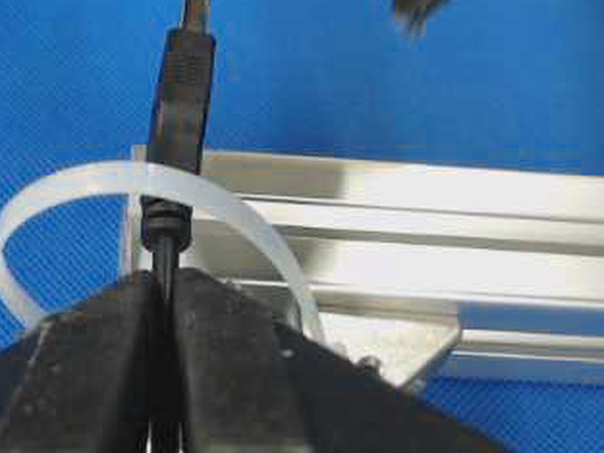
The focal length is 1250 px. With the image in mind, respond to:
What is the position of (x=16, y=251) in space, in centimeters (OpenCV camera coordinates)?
(-5.5, 0.5, 23.8)

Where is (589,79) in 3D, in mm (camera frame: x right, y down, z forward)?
(65, -33, 296)

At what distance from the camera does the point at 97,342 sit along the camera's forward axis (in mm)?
119

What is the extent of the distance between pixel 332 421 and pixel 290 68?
0.19 meters

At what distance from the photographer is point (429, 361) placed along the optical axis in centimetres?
21.6

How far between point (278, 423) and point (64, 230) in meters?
0.15

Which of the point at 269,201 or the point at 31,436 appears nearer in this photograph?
the point at 31,436

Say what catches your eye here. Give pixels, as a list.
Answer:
- wire (184, 85)

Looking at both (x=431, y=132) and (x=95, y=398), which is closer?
(x=95, y=398)

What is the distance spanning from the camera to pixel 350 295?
21.5 cm

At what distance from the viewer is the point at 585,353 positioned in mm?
235

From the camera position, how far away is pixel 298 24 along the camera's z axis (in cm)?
29.0

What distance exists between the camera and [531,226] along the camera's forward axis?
0.23m

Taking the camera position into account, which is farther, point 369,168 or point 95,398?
point 369,168

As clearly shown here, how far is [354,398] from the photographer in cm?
10.6

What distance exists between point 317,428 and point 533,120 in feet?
0.64

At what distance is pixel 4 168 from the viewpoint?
0.819 ft

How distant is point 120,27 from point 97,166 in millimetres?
137
